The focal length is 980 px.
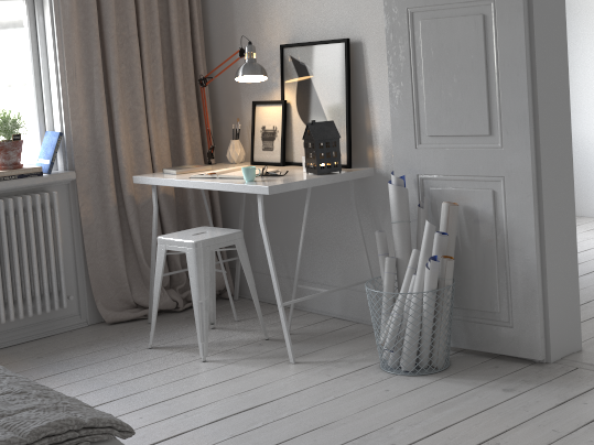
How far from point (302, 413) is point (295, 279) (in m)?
1.05

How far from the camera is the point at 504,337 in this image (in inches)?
161

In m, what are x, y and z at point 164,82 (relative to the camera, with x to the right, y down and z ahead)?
(-0.73, -0.77, 5.32)

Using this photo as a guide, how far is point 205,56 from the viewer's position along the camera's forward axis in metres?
5.49

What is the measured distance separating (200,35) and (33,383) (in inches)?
130

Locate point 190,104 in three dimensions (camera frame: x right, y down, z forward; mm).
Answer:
(-590, -654, 5362)

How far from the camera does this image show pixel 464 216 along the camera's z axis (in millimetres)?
4120

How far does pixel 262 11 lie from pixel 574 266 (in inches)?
81.9

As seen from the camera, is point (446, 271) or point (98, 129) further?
point (98, 129)

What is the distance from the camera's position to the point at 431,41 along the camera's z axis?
407 centimetres

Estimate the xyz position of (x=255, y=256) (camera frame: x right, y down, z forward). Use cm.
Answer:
(-23, 18, 543)

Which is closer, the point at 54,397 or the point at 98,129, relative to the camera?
the point at 54,397

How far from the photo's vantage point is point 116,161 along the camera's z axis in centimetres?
513

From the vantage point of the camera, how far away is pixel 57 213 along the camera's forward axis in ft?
16.1

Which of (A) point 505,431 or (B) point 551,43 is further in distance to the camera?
(B) point 551,43

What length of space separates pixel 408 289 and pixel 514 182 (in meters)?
0.62

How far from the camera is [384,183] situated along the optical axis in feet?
15.0

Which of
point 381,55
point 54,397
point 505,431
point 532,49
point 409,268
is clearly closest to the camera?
point 54,397

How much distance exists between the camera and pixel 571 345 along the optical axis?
4126mm

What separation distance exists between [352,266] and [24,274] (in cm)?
160

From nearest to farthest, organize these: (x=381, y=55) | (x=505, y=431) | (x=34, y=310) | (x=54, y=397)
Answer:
(x=54, y=397) < (x=505, y=431) < (x=381, y=55) < (x=34, y=310)

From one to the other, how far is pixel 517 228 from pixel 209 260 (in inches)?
62.5

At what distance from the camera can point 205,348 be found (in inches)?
174
